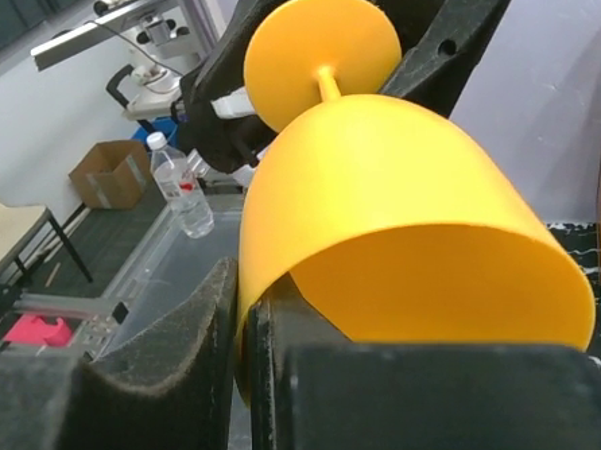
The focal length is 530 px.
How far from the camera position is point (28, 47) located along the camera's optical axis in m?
2.472

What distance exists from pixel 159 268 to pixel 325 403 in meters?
1.017

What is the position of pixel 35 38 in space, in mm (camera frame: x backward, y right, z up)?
(-2508, -1304, 918)

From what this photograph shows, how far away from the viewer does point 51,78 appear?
8.563ft

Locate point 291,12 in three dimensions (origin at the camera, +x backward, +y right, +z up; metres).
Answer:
(-0.210, -0.004, 0.085)

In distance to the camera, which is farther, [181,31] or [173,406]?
[181,31]

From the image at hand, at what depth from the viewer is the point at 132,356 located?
7.9cm

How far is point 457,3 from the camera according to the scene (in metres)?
0.234

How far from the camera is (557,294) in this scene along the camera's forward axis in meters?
0.140

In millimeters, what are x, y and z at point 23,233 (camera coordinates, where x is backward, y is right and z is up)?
(-1984, -1064, -34)

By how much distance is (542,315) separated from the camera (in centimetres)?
14.5

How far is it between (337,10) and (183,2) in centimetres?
64.3

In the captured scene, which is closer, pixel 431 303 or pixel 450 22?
pixel 431 303

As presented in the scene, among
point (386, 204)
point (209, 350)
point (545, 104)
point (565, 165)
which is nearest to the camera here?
point (209, 350)

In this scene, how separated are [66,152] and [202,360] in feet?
9.656

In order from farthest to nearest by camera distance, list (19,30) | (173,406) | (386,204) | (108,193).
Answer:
(108,193) > (19,30) > (386,204) > (173,406)

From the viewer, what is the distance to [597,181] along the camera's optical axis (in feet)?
2.661

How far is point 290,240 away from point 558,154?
791 mm

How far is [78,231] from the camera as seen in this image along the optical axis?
2706mm

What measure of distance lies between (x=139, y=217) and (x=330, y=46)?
255.4 centimetres

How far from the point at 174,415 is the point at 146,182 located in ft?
9.557

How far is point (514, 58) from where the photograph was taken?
729 mm

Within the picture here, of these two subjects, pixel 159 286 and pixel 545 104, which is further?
pixel 159 286
